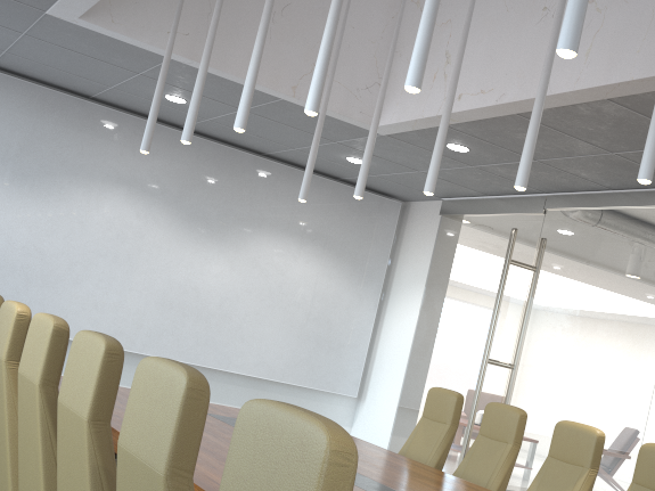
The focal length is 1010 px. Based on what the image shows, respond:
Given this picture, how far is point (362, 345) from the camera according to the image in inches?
486

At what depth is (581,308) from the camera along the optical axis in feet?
30.1

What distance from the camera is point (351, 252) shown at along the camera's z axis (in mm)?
12254

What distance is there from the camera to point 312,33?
8717 millimetres

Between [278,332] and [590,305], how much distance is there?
4.10m

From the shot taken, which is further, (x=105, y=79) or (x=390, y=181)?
(x=390, y=181)

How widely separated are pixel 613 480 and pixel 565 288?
2.00 meters

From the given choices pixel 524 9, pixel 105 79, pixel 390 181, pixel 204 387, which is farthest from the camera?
pixel 390 181

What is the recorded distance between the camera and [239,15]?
8.44 meters

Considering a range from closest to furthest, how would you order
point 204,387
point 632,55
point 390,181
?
1. point 204,387
2. point 632,55
3. point 390,181

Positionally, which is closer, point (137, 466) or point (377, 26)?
point (137, 466)

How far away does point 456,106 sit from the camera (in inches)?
307

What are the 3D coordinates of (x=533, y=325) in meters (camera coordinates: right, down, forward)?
(2.02, 0.78, 9.75)

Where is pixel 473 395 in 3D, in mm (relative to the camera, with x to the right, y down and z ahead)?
(1512, 1560, 10344)

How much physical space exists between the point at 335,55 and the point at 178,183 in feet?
11.3

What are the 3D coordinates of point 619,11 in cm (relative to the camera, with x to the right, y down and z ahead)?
(183, -146, 631)

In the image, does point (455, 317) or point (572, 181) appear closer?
point (572, 181)

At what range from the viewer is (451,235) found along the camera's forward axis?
11.5 metres

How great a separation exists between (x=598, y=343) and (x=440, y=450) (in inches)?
88.0

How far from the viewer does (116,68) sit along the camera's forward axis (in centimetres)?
934

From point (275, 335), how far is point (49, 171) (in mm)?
3064

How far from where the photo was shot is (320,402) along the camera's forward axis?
40.5ft

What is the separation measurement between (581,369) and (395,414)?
3.17 m
